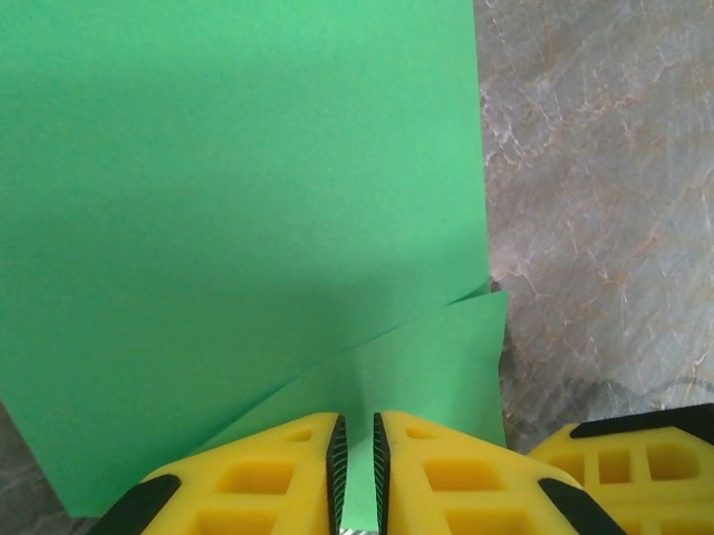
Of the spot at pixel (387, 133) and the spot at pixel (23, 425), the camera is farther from the spot at pixel (387, 133).
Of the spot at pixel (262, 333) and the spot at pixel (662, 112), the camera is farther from the spot at pixel (662, 112).
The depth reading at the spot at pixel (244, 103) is 74 mm.
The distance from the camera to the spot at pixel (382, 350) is 97 mm.
